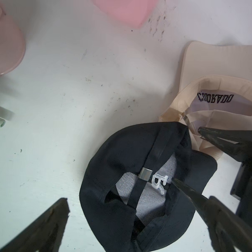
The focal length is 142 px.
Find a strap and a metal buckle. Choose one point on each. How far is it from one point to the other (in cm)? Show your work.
Strap: at (156, 150), depth ≈ 19.9 cm
Metal buckle: at (145, 174), depth ≈ 21.2 cm
Offset across the image ≈ 3.9 cm
Depth offset = 21.2 − 19.9 = 1.3 cm
Straight-line distance = √(offset across the image² + depth offset²) = √(3.9² + 1.3²) = 4.1 cm
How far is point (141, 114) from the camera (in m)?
0.267
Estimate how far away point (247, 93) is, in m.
0.274
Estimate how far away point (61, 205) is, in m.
0.087
